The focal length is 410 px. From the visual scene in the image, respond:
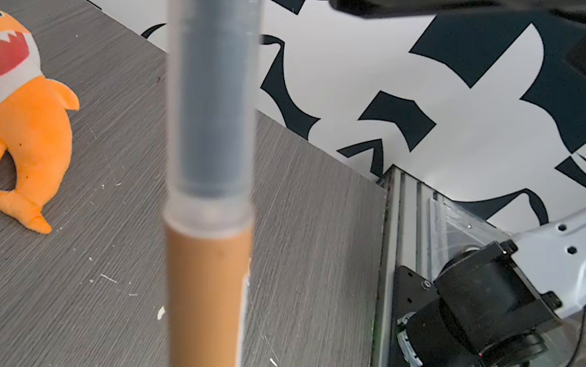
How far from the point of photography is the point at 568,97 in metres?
0.641

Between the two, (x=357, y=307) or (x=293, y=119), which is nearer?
(x=357, y=307)

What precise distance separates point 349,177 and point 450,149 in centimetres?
16.9

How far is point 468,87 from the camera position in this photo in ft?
2.145

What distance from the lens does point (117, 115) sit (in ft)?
1.603

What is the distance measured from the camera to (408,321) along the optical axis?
1.602ft

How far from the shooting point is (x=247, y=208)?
0.051 metres

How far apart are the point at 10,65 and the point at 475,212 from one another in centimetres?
71.4

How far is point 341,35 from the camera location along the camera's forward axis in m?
0.643

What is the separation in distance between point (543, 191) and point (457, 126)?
0.161 meters

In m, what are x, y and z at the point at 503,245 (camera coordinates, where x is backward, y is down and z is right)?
(-0.410, 0.050, 0.174)

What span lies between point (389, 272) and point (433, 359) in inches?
4.57

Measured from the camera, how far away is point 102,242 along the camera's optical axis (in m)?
0.371

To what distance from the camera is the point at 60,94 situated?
0.395m

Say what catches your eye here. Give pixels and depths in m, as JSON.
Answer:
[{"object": "smooth orange-brown pen", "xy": [209, 316], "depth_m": 0.054}]

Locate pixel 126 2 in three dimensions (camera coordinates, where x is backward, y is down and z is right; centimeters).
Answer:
(-67.2, -30.2, -29.6)

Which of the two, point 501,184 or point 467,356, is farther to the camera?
point 501,184

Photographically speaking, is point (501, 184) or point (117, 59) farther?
point (501, 184)
